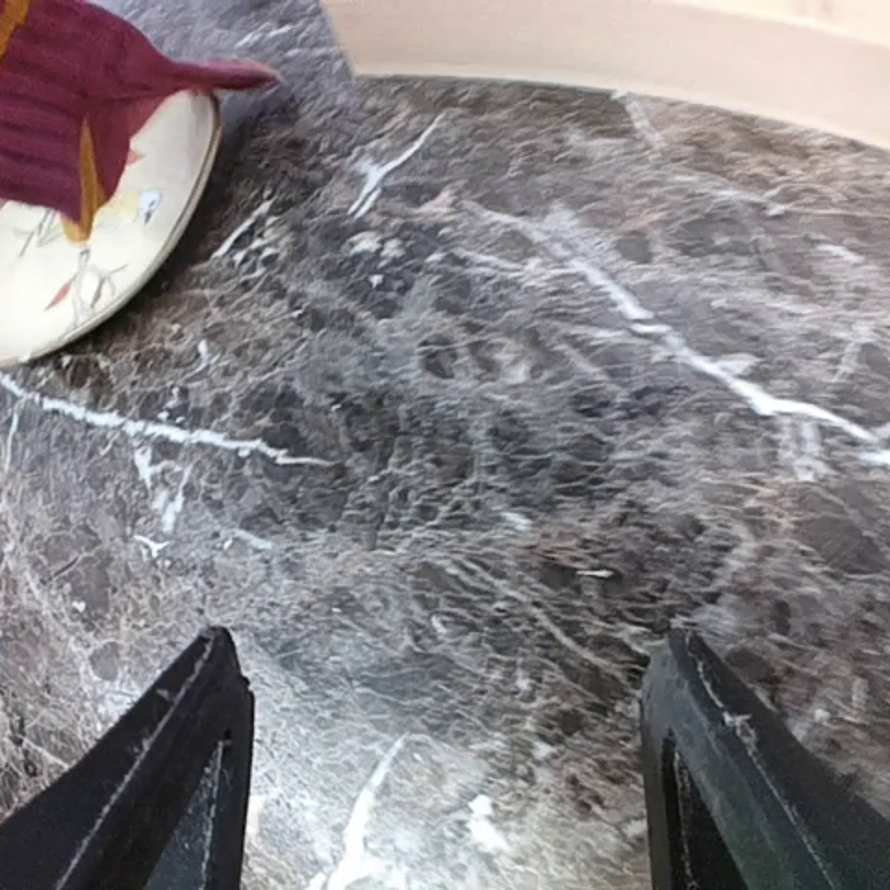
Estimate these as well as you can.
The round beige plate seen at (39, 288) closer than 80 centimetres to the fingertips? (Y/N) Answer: Y.
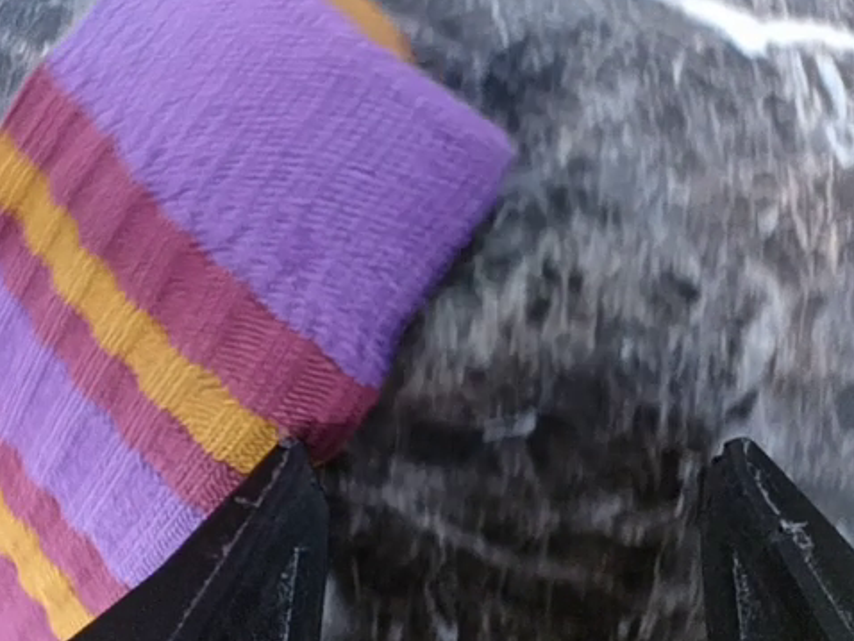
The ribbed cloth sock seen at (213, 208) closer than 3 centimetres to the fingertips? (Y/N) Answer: N.
